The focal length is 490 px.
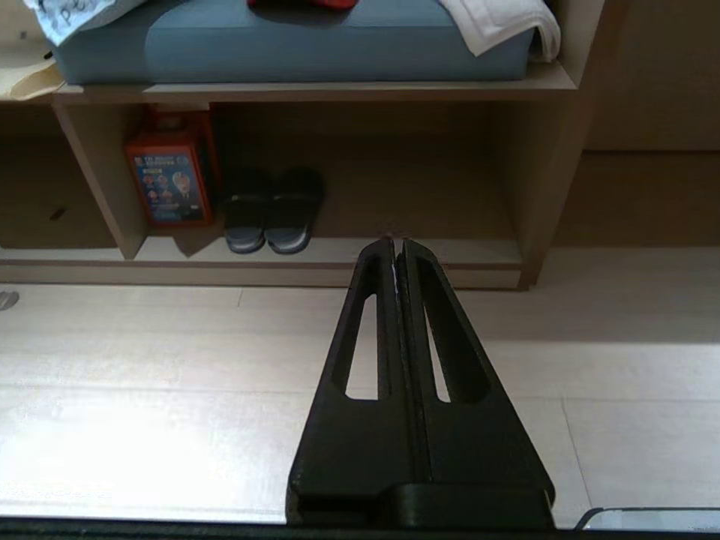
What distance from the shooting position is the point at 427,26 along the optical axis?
0.689 metres

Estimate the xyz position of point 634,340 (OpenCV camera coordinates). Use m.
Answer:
(0.513, 0.132, 0.914)

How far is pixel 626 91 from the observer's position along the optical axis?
1.240m

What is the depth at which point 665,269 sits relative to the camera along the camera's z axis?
1.041 m

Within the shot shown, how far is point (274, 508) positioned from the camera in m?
0.711

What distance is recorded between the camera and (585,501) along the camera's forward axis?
71.0 cm

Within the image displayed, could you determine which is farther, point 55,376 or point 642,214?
point 642,214

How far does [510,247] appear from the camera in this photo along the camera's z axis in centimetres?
99.0

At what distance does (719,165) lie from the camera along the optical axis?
1.293m

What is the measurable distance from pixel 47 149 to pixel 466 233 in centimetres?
110.2

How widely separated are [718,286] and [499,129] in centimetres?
56.3

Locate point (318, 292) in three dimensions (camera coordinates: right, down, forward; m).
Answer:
(-0.086, 0.047, 1.010)

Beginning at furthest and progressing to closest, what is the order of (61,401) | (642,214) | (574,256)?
(642,214) → (574,256) → (61,401)

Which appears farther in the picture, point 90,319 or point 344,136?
point 344,136

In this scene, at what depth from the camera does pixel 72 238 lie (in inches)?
40.70

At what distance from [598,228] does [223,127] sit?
0.971m

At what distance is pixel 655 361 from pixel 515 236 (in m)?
0.342

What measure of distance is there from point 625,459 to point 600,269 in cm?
42.4

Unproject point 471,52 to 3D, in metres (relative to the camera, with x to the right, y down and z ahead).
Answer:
(0.159, -0.310, 0.700)

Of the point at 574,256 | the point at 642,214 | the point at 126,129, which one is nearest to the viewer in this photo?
the point at 126,129

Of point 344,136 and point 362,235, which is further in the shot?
point 344,136

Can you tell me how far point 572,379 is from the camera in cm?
86.0

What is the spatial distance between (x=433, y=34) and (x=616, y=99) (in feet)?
2.611
